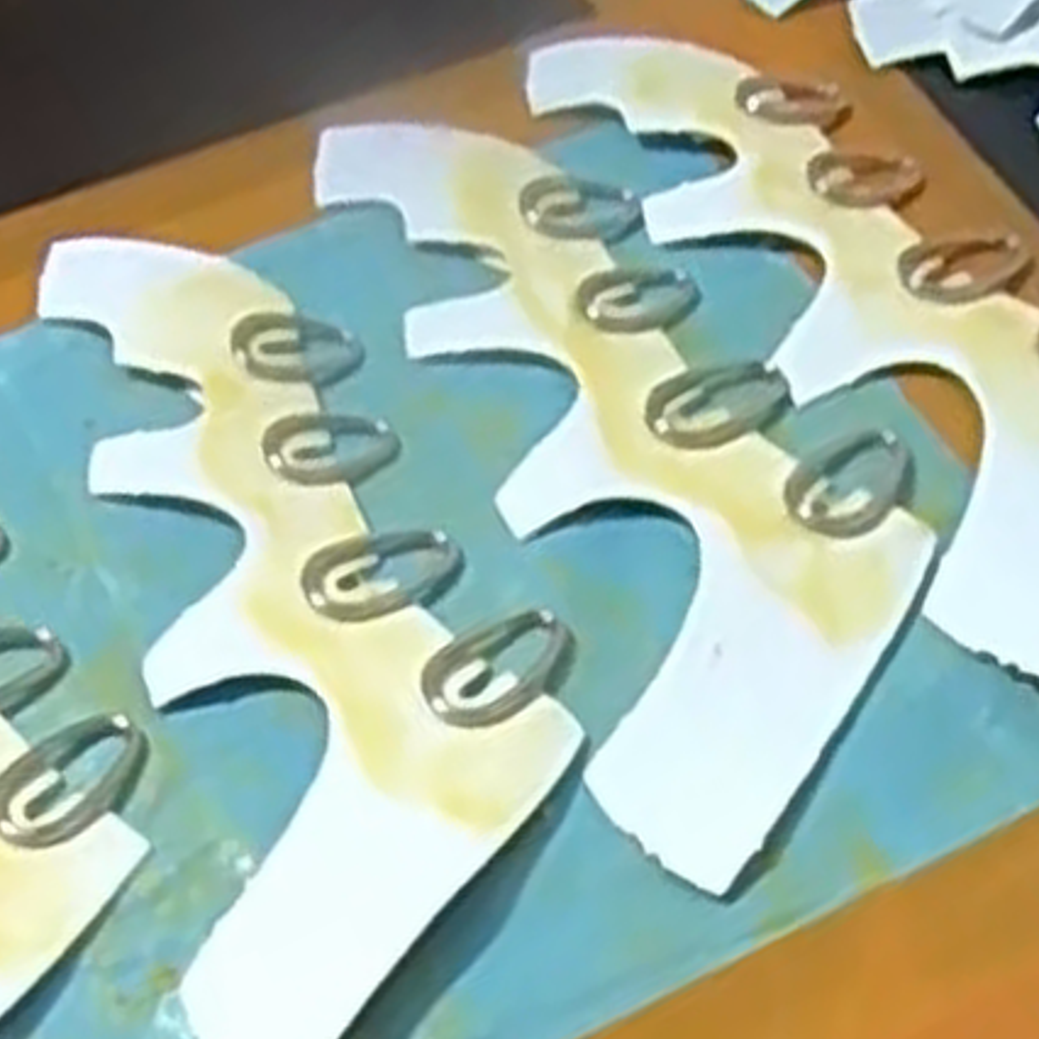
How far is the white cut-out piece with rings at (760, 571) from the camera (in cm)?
41.9
